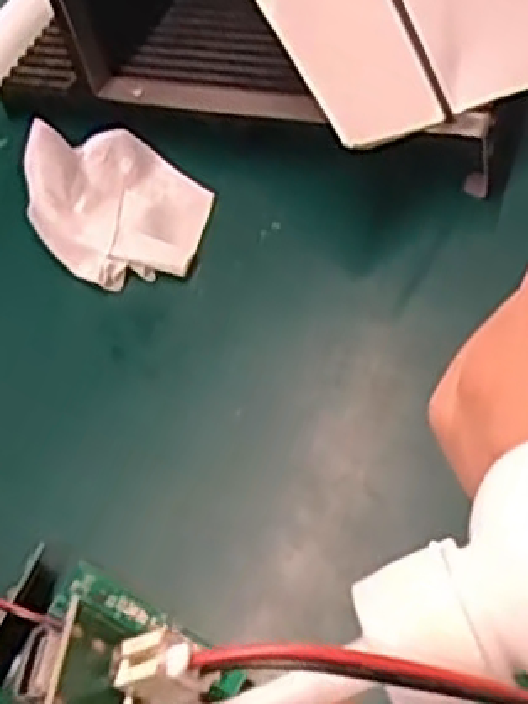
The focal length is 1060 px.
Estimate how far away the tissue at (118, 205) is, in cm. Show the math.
Endpoints: (26, 203), (214, 203)
True size: about 9.4 cm
Apparent size = 214 - 26 = 188 px
Distance from the camera = focal length * true size / apparent size = 1060 * 9.4 / 188 = 53.0 cm
